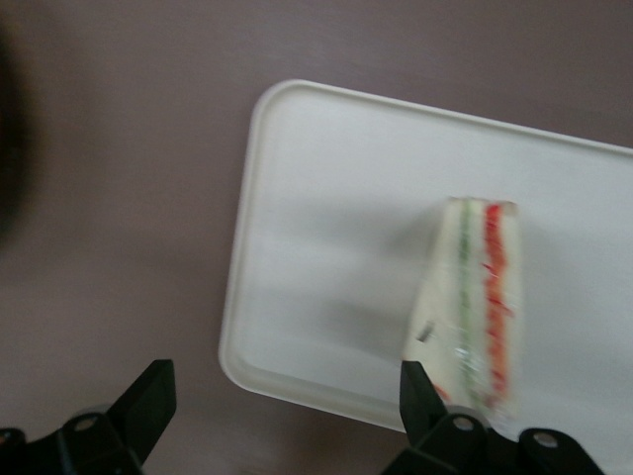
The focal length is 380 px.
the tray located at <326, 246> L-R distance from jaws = right 19 mm
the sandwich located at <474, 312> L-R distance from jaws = right 112 mm
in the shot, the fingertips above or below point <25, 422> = above
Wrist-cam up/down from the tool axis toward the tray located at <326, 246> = up
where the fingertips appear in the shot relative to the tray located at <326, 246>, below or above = below
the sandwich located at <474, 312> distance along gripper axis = 82 mm
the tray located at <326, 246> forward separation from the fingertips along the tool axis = 152 mm
